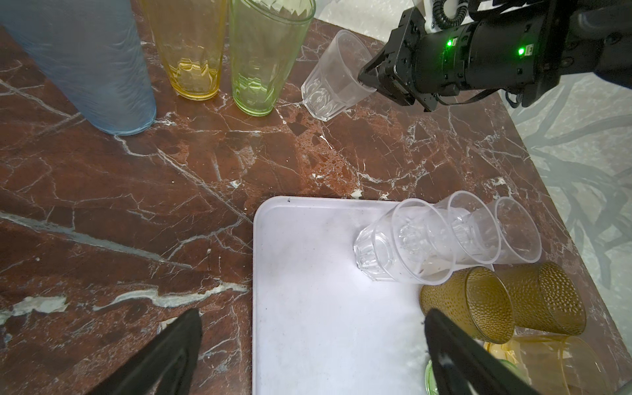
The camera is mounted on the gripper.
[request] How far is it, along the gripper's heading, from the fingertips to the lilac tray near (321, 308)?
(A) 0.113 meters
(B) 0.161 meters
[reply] (A) 0.113 meters
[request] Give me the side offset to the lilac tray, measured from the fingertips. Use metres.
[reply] Right by 0.010 meters.
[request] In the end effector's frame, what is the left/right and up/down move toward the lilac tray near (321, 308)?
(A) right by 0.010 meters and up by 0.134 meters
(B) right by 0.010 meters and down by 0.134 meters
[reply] (B) right by 0.010 meters and down by 0.134 meters
